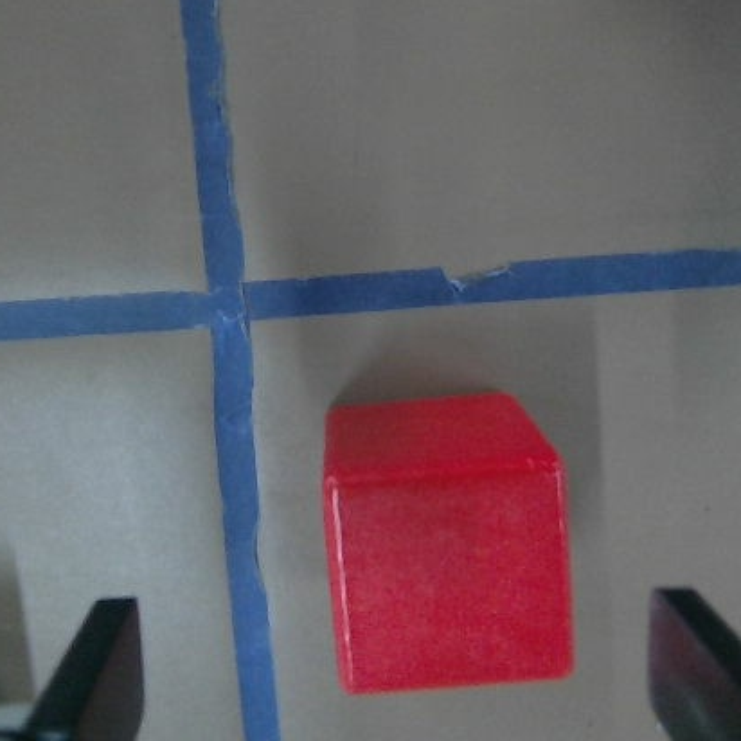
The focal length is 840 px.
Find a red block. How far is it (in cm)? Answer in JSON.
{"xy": [445, 506], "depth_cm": 16.8}
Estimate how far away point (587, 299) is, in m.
0.208
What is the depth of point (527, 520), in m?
0.168
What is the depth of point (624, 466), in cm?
21.6
